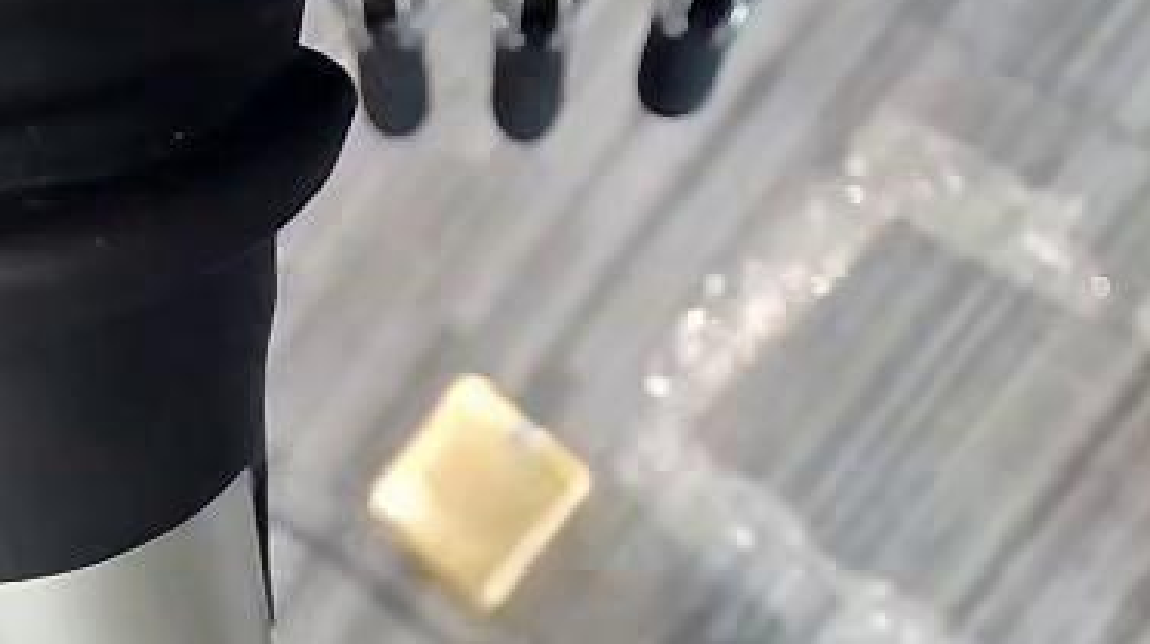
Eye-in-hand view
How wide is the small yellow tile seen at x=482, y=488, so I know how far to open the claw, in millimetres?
104 mm
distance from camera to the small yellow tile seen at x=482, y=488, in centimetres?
57 cm
